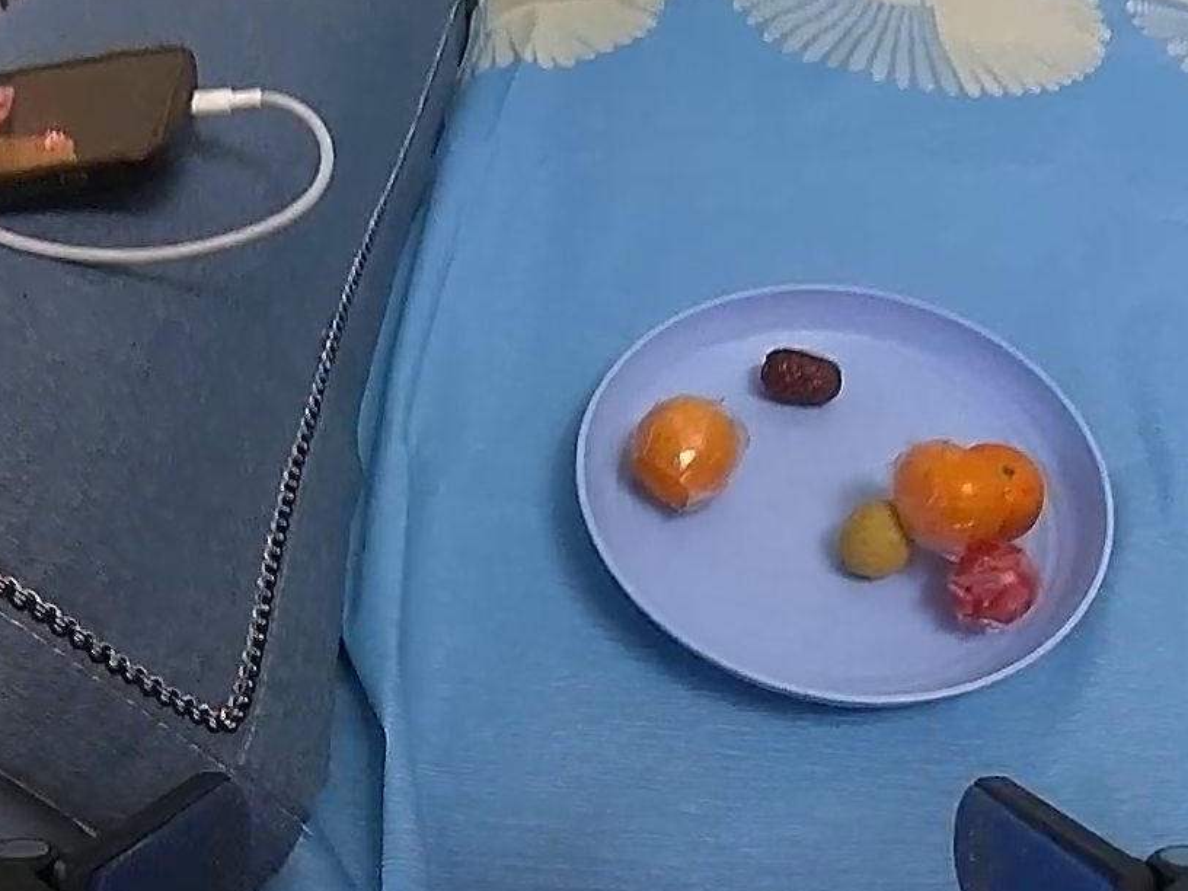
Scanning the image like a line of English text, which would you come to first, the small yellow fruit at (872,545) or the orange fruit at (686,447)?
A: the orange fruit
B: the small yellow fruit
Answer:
A
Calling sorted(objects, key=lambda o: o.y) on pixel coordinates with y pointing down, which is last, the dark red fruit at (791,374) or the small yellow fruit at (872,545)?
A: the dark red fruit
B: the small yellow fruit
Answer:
B
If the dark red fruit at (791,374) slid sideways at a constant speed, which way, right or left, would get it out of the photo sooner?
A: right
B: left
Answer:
A
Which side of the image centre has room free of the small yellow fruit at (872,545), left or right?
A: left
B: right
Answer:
A
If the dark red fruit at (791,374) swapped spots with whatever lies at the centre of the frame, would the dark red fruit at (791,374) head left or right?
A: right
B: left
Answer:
B
